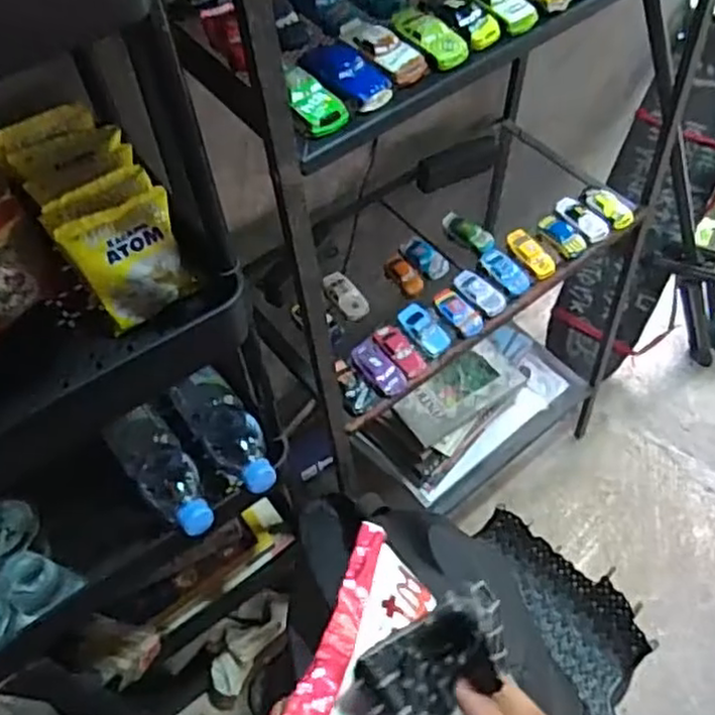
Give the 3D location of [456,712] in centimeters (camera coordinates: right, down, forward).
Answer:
(4.3, 15.3, 30.5)

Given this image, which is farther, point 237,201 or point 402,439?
point 402,439

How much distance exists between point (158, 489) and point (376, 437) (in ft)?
1.770

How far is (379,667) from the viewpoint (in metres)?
0.292

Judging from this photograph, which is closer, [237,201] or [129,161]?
[129,161]

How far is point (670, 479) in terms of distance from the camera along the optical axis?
1.438 m

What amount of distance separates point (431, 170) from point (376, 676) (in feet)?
2.690

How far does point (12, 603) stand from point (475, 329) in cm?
58.8

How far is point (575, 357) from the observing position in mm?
1592

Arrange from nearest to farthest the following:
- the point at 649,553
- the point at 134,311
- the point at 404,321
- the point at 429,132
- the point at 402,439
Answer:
the point at 134,311
the point at 404,321
the point at 429,132
the point at 402,439
the point at 649,553

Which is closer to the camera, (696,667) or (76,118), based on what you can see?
(76,118)

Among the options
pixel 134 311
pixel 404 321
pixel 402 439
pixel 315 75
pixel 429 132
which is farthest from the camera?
pixel 402 439

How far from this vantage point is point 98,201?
58.0 centimetres

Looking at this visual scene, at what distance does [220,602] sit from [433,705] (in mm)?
796

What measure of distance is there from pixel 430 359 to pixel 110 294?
1.361 ft

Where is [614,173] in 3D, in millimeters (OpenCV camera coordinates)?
(547, -391, 1436)

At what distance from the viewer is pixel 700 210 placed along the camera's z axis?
142.7cm

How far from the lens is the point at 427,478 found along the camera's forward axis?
1226 millimetres

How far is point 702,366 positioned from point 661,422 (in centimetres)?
18.6

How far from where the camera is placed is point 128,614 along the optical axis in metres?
0.965

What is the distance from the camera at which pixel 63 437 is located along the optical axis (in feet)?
2.618

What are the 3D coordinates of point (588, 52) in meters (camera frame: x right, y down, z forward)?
(0.421, -0.555, 1.221)

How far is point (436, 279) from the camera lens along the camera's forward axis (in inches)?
36.62
